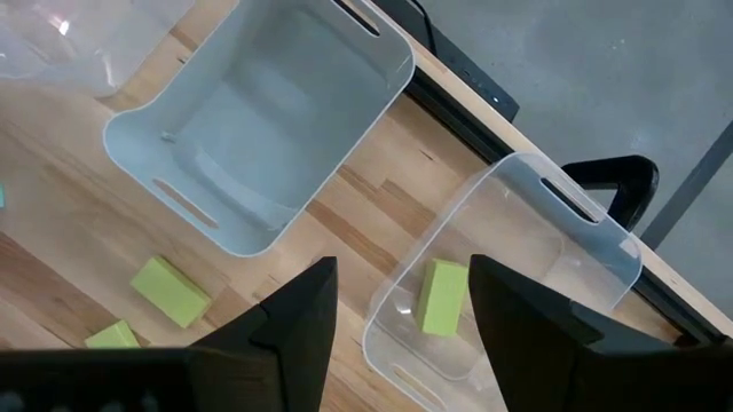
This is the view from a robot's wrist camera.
- Report the depth value at the point at x=521, y=370. Answer in a sentence.
- I'd say 7.6 cm.
- which of the point at x=170, y=210 and the point at x=522, y=97 does the camera see from farther away
Answer in a sentence.
- The point at x=522, y=97 is farther.
- Need to know the nearer one: the point at x=244, y=285 or the point at x=467, y=25. Answer in a sentence.
- The point at x=244, y=285 is the nearer one.
